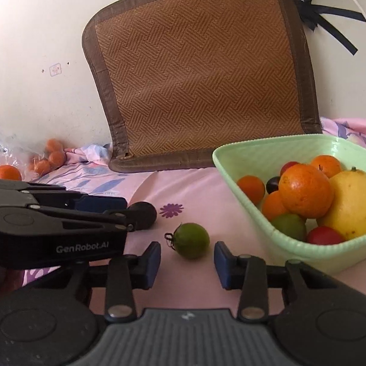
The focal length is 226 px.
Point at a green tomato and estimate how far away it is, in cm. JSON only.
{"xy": [192, 245], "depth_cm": 16.4}
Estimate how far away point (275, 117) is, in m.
0.353
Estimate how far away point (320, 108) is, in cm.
34.2
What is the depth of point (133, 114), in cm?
40.4
